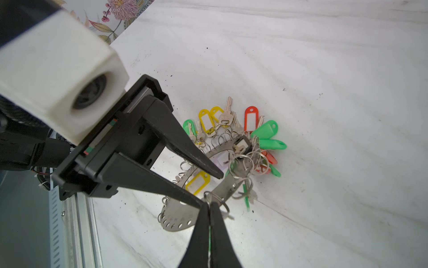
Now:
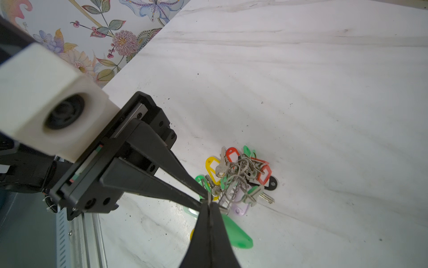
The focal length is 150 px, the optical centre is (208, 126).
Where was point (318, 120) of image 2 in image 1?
[354, 118]
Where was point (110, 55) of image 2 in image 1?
[104, 19]
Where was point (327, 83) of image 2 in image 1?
[370, 71]
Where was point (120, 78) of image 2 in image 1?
[116, 47]
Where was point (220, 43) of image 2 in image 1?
[236, 11]
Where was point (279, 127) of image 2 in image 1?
[302, 121]
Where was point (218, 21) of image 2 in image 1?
out of view
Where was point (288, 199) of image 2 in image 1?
[307, 208]
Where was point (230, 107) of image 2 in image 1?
[243, 92]
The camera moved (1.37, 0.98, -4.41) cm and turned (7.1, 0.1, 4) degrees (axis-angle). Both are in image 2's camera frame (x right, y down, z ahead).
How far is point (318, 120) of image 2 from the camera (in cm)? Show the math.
Match in image 1: (354, 118)
Lens distortion: small
Without the rotation = (354, 118) rotated by (-7.1, -0.1, -4) degrees = (353, 126)
Shift in x = 353 - 318 = 35 px
Pixels from centre = 353 - 208 = 145 px
Depth = (focal length × move right - pixels from centre × move ahead) / shift = (150 × 1.37 - 145 × (-4.41)) / 35 = (205.5 - (-639.45)) / 35 = 844.95 / 35 = 24.1 cm
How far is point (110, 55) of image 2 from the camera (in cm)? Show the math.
Match in image 1: (104, 19)
Lens distortion: small, but non-square pixels can throw off triangulation
Depth ≈ 56.8 cm
